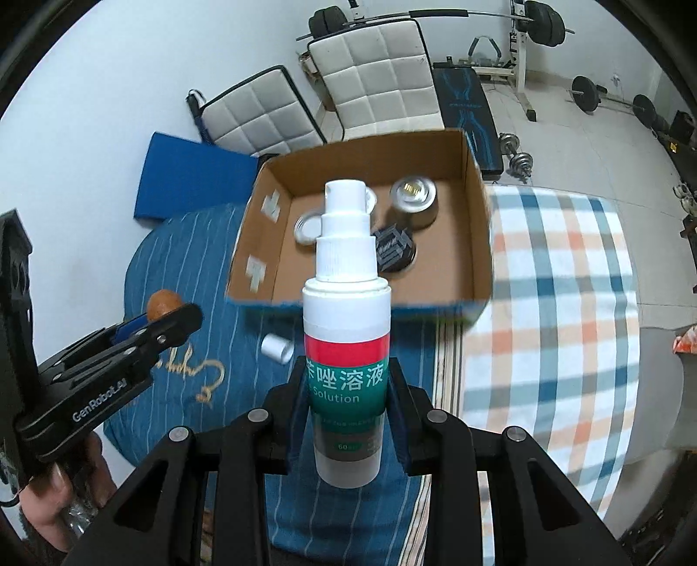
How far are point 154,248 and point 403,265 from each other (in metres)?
0.618

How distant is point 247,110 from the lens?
72.4 cm

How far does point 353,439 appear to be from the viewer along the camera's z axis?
0.097 metres

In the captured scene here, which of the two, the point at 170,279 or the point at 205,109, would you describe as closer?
the point at 170,279

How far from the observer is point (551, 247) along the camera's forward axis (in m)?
0.308

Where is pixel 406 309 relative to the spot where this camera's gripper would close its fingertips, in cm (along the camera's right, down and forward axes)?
(5.9, -2.3, 13.3)

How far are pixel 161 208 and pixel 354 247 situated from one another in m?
0.817

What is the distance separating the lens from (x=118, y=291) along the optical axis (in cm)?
56.2

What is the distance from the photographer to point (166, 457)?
52 millimetres

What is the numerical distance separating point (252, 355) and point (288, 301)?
111 millimetres

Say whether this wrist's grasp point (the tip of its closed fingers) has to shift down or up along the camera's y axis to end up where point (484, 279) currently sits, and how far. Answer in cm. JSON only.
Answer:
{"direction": "up", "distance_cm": 5.4}

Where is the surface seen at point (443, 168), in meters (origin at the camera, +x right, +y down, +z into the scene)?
(0.151, -0.199, 0.365)

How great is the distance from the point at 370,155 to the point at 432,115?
0.708 metres

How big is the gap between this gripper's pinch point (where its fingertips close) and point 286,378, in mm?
295

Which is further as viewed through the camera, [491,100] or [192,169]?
[491,100]

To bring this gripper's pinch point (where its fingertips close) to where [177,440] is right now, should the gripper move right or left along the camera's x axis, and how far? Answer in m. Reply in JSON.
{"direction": "left", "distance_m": 0.051}

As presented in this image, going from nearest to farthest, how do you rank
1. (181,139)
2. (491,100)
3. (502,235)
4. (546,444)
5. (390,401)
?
1. (390,401)
2. (546,444)
3. (502,235)
4. (181,139)
5. (491,100)

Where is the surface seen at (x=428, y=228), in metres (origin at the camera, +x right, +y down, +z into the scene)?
(0.122, -0.100, 0.379)

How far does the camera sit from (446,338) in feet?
1.094

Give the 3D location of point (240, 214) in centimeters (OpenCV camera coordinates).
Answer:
(-22.8, -17.5, 52.5)

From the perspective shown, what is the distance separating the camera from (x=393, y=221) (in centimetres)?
40.3

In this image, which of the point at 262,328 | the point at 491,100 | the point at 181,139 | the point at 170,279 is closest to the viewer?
the point at 262,328

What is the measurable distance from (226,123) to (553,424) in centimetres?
119.1

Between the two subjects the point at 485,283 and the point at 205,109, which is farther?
the point at 205,109

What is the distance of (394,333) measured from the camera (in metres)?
0.359

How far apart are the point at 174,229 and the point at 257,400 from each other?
19.07 inches

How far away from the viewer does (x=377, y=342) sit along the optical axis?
0.092 meters
